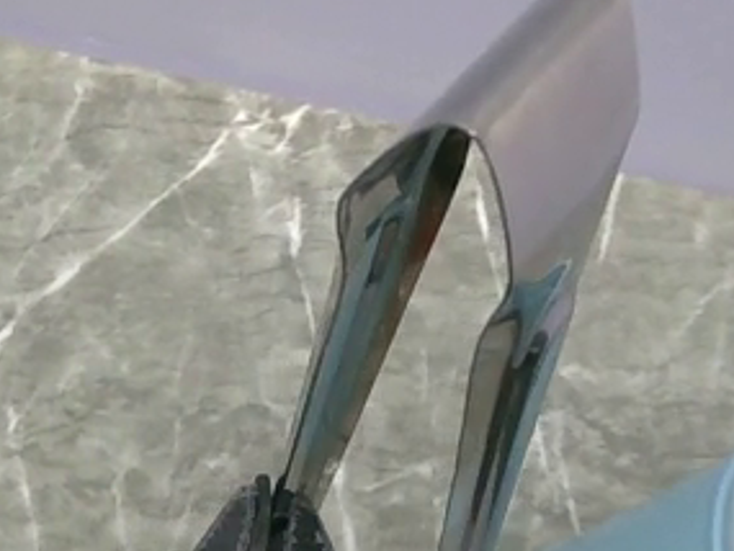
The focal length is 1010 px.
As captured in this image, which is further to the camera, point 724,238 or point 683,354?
point 724,238

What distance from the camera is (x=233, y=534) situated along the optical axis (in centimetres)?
11.8

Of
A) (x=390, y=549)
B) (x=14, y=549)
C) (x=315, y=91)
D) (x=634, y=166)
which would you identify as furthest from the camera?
(x=634, y=166)

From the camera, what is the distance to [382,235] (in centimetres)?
13.8

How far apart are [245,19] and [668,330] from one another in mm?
256

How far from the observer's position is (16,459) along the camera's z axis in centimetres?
36.8

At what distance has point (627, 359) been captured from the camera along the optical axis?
498 millimetres

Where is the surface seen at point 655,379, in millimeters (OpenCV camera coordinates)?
(141, 52, 497)

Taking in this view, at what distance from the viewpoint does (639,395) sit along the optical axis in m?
0.49

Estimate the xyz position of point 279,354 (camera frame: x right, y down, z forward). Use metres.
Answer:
(-0.038, 0.034, 0.430)

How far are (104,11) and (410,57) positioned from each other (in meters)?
0.14

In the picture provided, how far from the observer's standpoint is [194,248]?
1.451 feet

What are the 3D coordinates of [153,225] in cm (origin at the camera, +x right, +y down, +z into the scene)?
(-9.3, -2.1, 44.0)

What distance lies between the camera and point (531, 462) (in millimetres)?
448

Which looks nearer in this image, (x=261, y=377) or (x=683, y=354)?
(x=261, y=377)

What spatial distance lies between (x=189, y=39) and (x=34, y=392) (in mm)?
184

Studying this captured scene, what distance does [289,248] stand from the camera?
0.46 meters

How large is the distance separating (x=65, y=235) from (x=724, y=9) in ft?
1.02

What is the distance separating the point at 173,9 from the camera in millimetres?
463

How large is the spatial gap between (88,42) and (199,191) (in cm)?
8.8

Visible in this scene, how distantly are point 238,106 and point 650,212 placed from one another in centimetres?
22.7

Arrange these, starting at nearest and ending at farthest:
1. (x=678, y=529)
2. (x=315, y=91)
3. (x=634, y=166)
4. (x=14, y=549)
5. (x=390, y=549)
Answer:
1. (x=678, y=529)
2. (x=14, y=549)
3. (x=390, y=549)
4. (x=315, y=91)
5. (x=634, y=166)
